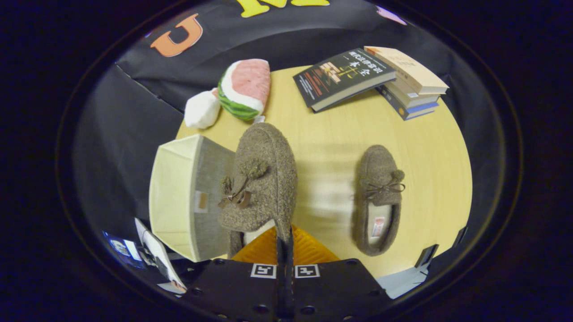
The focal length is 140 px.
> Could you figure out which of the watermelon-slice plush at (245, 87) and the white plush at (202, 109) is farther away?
The white plush
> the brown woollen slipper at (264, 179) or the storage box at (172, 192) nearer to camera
The brown woollen slipper
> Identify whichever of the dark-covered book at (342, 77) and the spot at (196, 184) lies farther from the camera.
The dark-covered book at (342, 77)
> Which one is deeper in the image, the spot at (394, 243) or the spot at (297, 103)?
The spot at (297, 103)
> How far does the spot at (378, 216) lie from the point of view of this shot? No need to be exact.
22 cm
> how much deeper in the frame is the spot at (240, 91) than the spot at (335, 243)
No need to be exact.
7 cm
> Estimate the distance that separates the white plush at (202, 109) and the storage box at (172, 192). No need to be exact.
31 cm
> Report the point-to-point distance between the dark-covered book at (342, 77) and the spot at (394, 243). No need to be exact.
47 cm
